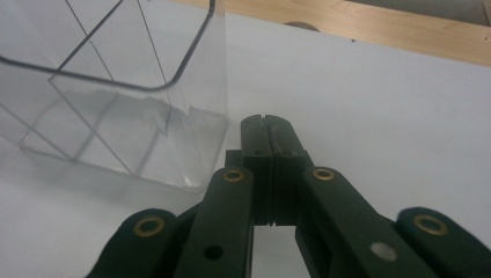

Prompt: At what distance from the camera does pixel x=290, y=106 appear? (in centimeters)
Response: 18.3 centimetres

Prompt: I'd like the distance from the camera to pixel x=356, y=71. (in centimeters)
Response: 20.5 centimetres

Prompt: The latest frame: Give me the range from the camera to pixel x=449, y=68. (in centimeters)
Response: 21.0 centimetres

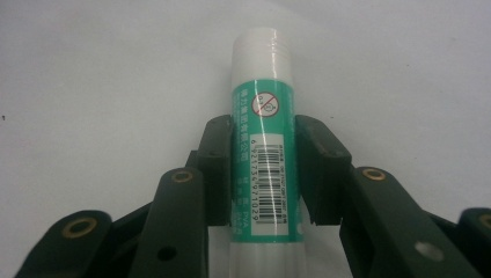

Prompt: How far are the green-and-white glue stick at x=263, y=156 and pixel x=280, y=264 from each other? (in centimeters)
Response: 3.2 centimetres

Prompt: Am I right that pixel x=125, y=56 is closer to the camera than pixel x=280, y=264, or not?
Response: No

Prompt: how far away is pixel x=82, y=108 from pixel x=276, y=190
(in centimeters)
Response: 9.8 centimetres

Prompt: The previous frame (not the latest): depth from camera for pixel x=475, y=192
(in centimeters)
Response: 15.1 centimetres

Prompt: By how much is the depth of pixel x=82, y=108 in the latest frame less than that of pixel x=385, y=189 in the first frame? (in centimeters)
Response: 3.5 centimetres

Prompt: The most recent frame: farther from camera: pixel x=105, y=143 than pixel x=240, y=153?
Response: Yes

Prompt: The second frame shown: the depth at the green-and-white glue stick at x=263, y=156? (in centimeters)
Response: 8.0 centimetres

